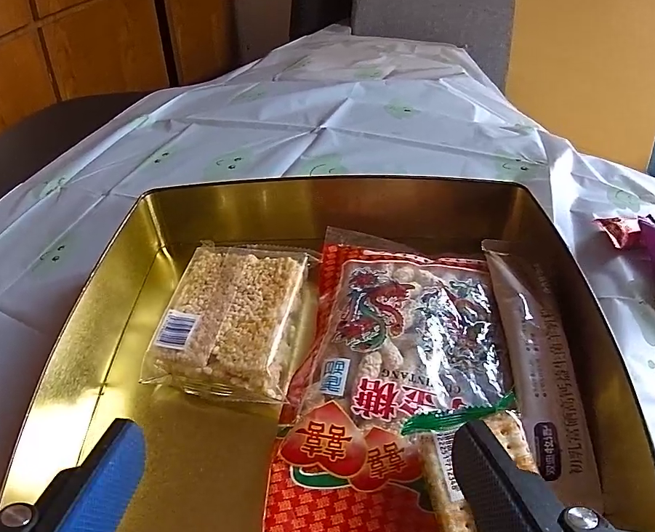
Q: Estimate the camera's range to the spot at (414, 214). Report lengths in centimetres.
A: 30.8 centimetres
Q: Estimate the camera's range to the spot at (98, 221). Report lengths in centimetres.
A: 36.9 centimetres
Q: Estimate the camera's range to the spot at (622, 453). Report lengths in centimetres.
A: 16.0 centimetres
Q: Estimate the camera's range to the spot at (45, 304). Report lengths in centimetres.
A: 29.1 centimetres
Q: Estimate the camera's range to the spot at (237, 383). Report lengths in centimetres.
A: 21.7 centimetres
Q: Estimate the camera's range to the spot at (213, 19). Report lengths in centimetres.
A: 120.4 centimetres
